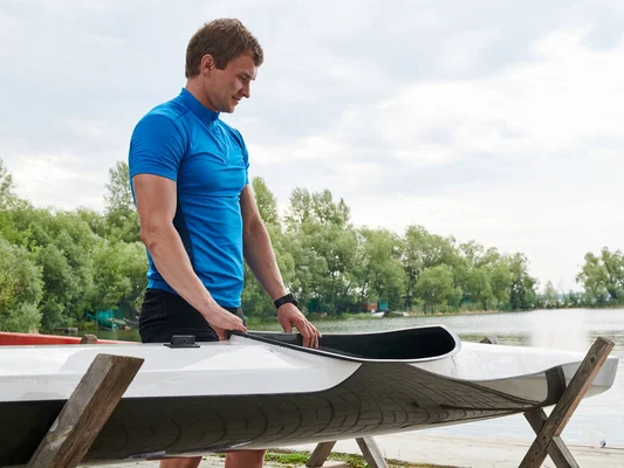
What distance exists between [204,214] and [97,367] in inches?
31.2

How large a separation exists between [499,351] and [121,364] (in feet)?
6.18

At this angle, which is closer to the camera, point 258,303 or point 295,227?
point 258,303

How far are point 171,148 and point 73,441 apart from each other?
0.95 metres

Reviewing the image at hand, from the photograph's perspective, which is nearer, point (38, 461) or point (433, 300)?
point (38, 461)

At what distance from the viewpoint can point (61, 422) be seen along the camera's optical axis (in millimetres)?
2102

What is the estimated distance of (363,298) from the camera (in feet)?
191

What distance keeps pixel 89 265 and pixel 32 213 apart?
4828mm

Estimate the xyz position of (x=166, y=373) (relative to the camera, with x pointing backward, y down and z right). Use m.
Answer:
(-2.37, 0.40, -0.42)

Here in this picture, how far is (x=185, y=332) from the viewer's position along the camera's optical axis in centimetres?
270

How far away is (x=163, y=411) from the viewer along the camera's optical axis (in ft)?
7.78

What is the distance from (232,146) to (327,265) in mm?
52342

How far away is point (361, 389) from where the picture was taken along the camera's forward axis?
111 inches

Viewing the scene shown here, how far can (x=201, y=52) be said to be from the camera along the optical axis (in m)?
2.68

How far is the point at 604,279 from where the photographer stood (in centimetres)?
6485

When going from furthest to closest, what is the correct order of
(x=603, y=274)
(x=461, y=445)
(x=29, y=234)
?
(x=603, y=274) → (x=29, y=234) → (x=461, y=445)

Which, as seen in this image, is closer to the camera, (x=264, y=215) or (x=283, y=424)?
(x=283, y=424)

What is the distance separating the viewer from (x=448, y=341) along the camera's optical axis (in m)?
3.36

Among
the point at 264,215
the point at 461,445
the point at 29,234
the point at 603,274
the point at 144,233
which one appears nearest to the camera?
the point at 144,233

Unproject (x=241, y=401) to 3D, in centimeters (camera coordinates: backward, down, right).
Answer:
(-255, 52, -22)

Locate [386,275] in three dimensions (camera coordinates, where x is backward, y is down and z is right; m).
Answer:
(-57.42, 2.91, 5.25)

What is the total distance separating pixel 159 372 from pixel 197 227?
537 mm

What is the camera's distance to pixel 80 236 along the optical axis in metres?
45.2
